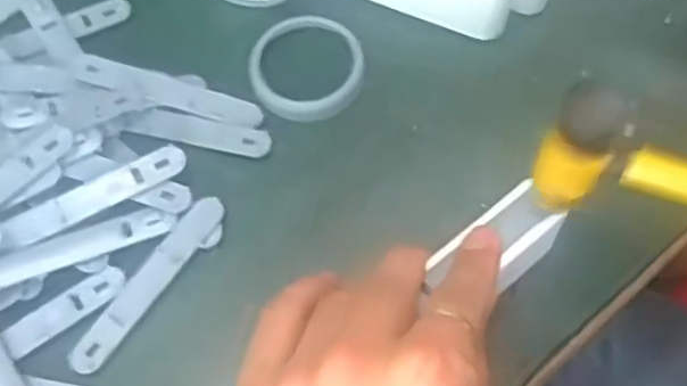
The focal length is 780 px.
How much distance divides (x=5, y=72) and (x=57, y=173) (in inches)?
2.67

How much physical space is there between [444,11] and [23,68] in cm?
21.2

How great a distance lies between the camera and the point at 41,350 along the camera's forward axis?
35.1 centimetres

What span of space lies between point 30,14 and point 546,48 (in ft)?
0.887

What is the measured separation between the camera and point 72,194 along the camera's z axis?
1.207 feet

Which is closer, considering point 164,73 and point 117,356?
point 117,356

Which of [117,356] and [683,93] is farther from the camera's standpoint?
[683,93]

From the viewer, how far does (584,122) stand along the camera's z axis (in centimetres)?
38.8

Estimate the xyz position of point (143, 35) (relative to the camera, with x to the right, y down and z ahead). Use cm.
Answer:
(-10.4, -8.3, 42.3)

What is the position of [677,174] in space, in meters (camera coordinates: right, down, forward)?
(0.122, -0.007, 0.276)

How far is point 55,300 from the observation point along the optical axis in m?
0.360

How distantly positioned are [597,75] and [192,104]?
20.6 cm

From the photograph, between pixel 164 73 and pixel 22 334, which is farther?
pixel 164 73

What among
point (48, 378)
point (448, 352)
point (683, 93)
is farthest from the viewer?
point (683, 93)

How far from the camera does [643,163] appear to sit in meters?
0.278

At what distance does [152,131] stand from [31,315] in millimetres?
104

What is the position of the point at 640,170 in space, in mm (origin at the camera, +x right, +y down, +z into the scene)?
(109, -8, 279)

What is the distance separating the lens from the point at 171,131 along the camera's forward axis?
1.294 ft

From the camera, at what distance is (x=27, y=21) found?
1.385ft

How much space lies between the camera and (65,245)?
36.1cm

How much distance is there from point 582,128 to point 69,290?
0.845 feet

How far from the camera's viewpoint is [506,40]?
406 millimetres

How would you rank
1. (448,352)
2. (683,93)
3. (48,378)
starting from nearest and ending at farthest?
(448,352)
(48,378)
(683,93)
